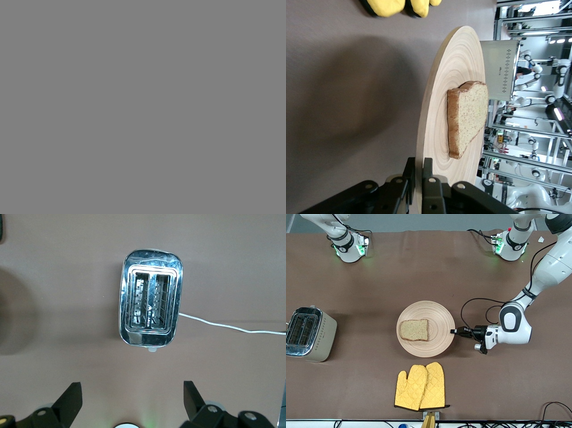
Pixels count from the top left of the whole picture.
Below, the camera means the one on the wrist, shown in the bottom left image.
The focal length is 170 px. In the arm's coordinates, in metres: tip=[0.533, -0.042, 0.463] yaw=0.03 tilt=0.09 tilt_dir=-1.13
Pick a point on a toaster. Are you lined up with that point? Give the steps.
Toaster: pixel (151, 303)
Going straight down, the gripper lands at: (134, 317)
Error right in the picture ~ 0.044 m
Error up in the picture ~ 0.049 m
Picture right, in the arm's axes = (cos(yaw), sin(yaw)) = (cos(0.03), sin(0.03)) = (1.000, 0.030)
Picture up, in the arm's axes = (-sin(yaw), cos(yaw)) = (-0.030, 1.000)
Move = error right * picture right + error up * picture up = 0.044 * (1.000, 0.030) + 0.049 * (-0.030, 1.000) = (0.043, 0.050) m
Target = tip + move = (0.533, -0.042) + (0.043, 0.050) = (0.576, 0.008) m
Length of the move = sqrt(0.043**2 + 0.050**2) = 0.066 m
Lined up (within 0.02 m)? 0.066 >= 0.02, so no
